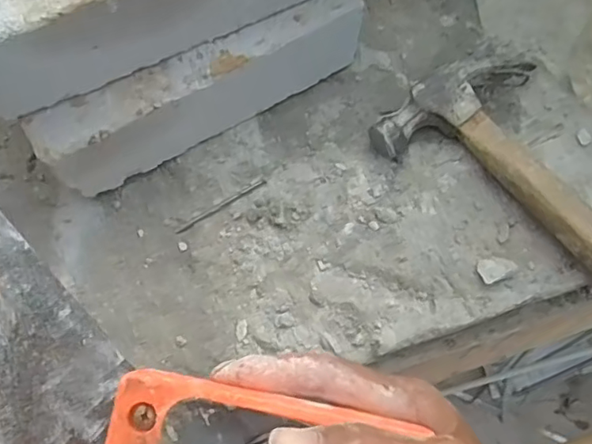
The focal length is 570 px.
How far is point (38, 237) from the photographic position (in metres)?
0.44

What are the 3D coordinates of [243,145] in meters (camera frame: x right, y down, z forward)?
(-0.043, -0.062, 0.459)

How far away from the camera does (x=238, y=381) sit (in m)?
0.23

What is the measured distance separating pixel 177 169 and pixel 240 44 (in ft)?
0.38

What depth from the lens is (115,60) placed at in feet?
1.21

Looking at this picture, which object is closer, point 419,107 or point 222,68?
point 222,68

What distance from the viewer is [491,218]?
0.43m

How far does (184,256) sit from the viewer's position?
43.1 centimetres

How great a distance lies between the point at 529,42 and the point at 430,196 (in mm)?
168

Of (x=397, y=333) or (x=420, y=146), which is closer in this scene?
(x=397, y=333)

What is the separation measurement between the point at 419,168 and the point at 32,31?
0.943ft

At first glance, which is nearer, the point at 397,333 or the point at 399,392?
the point at 399,392

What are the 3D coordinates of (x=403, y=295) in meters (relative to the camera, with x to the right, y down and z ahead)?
(0.080, 0.055, 0.420)

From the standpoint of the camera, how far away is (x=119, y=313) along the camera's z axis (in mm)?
416

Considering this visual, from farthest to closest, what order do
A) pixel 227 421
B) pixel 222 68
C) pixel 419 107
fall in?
pixel 419 107
pixel 222 68
pixel 227 421

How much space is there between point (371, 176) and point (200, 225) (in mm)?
141

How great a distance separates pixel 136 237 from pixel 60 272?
0.205 ft

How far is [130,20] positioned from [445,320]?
0.29 metres

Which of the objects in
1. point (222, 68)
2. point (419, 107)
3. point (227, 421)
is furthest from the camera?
point (419, 107)

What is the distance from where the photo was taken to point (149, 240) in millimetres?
436

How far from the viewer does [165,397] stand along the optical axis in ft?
0.71

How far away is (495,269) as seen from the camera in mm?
412

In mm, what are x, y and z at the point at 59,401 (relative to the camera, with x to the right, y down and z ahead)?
(-96, 73, 228)
